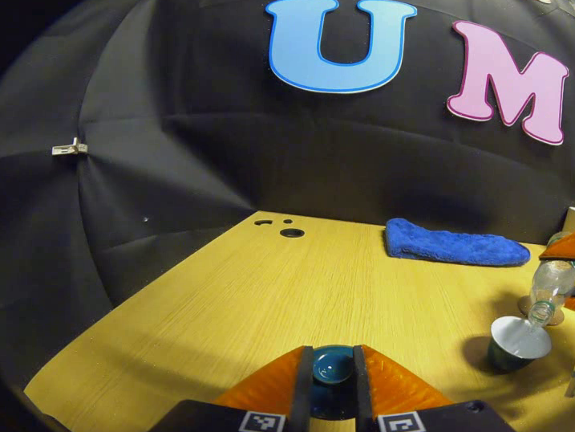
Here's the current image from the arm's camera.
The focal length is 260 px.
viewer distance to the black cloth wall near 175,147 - 0.609 metres
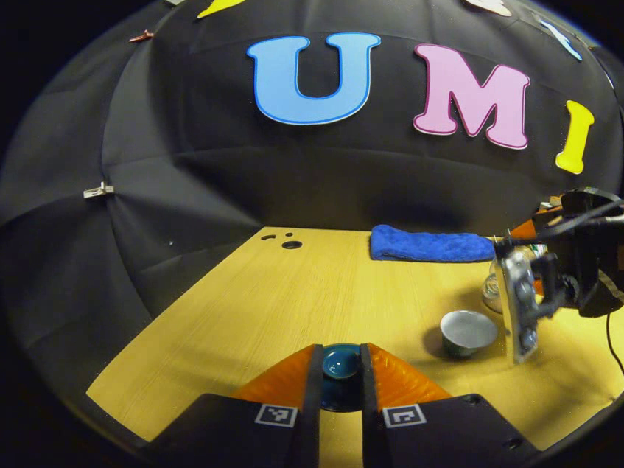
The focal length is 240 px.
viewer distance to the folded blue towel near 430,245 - 0.596 metres
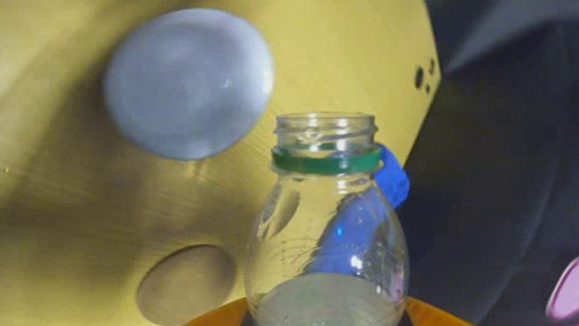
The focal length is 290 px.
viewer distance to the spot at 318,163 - 0.085 metres
